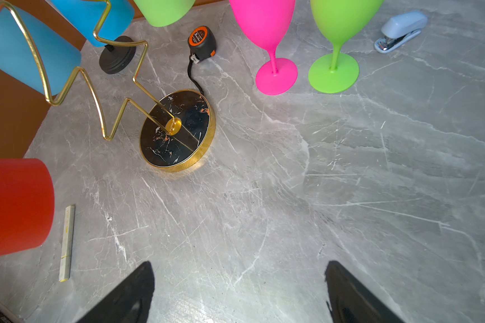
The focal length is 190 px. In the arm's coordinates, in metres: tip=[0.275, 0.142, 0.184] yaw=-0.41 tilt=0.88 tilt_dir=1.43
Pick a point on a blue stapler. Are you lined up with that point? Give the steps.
Blue stapler: at (404, 26)
Where the gripper would land if lowered straight down: (282, 255)
Gap right in the image ~ 0.191 m
Gap up in the image ~ 0.274 m
Image right, in the arm's axes = (cos(yaw), sin(yaw)) = (cos(-0.41), sin(-0.41)) = (0.917, -0.399)
Image up, in the arm's axes = (-sin(yaw), cos(yaw)) = (0.399, 0.917)
Move = gap right * image right + gap up * image up = 0.191 * (0.917, -0.399) + 0.274 * (0.399, 0.917) = (0.284, 0.175) m
Goal = tip + move = (0.275, 0.142) + (0.284, 0.175) = (0.559, 0.317) m
Length of the move = sqrt(0.284**2 + 0.175**2) = 0.334 m
Lined up (within 0.02 m)? 0.334 >= 0.02, so no
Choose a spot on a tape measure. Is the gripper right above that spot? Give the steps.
Tape measure: at (202, 41)
Where the gripper would land if lowered straight down: (282, 255)
Gap right in the image ~ -0.126 m
Gap up in the image ~ 0.364 m
Image right, in the arm's axes = (cos(yaw), sin(yaw)) = (cos(-0.41), sin(-0.41)) = (0.917, -0.399)
Image up, in the arm's axes = (-sin(yaw), cos(yaw)) = (0.399, 0.917)
Move = gap right * image right + gap up * image up = -0.126 * (0.917, -0.399) + 0.364 * (0.399, 0.917) = (0.030, 0.384) m
Goal = tip + move = (0.275, 0.142) + (0.030, 0.384) = (0.305, 0.526) m
Length of the move = sqrt(0.030**2 + 0.384**2) = 0.385 m
Lined up (within 0.02 m)? 0.385 >= 0.02, so no
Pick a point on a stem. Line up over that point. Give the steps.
Stem: at (333, 68)
Where the gripper would land if lowered straight down: (282, 255)
Gap right in the image ~ 0.100 m
Gap up in the image ~ 0.254 m
Image right, in the arm's axes = (cos(yaw), sin(yaw)) = (cos(-0.41), sin(-0.41)) = (0.917, -0.399)
Image up, in the arm's axes = (-sin(yaw), cos(yaw)) = (0.399, 0.917)
Move = gap right * image right + gap up * image up = 0.100 * (0.917, -0.399) + 0.254 * (0.399, 0.917) = (0.193, 0.193) m
Goal = tip + move = (0.275, 0.142) + (0.193, 0.193) = (0.468, 0.335) m
Length of the move = sqrt(0.193**2 + 0.193**2) = 0.273 m
Lined up to begin with (within 0.02 m)? 0.273 >= 0.02, so no
